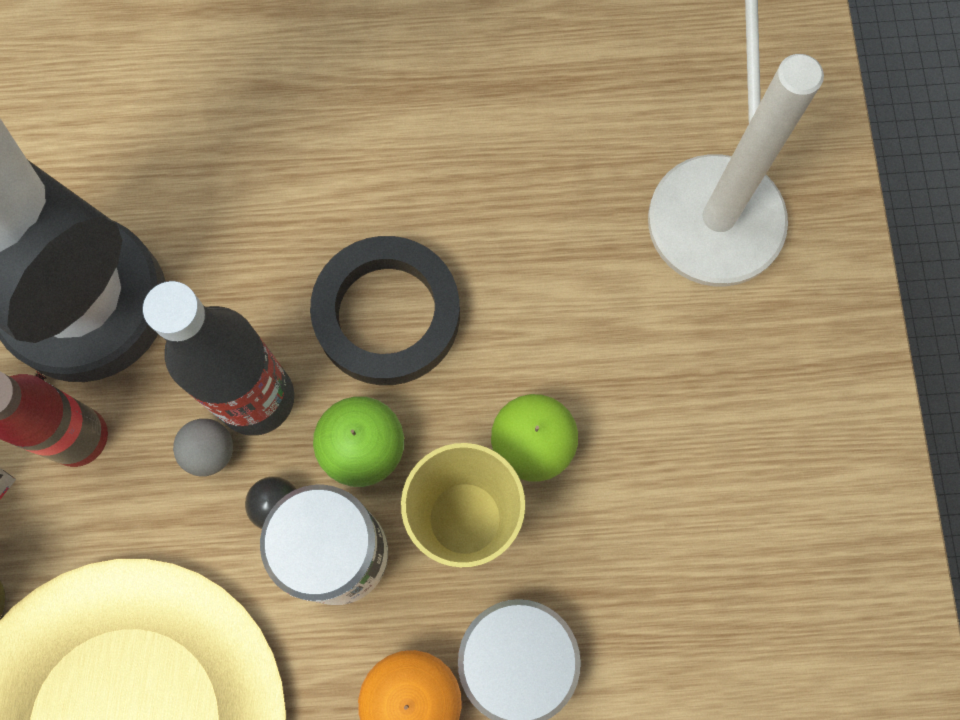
Input: What's the depth to the bottle @ x=220, y=360?
(1) 138.8 cm
(2) 64.6 cm
Output: 2
Input: What's the distance between the ball @ x=203, y=447 and point x=705, y=276?
(1) 62.5 cm
(2) 25.6 cm
(3) 40.0 cm
(4) 97.6 cm
Output: 3
Input: What is the distance between the camera and the can @ x=519, y=661?
(1) 72.9 cm
(2) 106.7 cm
Output: 1
Input: How far away does the cup @ x=463, y=505 sit from the point where this was shot?
(1) 143.2 cm
(2) 260.6 cm
(3) 474.5 cm
(4) 78.6 cm
Output: 4
Input: Tell me how far it is between the bottle @ x=220, y=360 and the cup @ x=463, y=505.
(1) 52.1 cm
(2) 23.0 cm
(3) 15.3 cm
(4) 34.6 cm
Output: 2
Input: How far is it from the can @ x=519, y=661 over to point x=105, y=297?
(1) 62.0 cm
(2) 16.0 cm
(3) 25.2 cm
(4) 39.5 cm
Output: 4
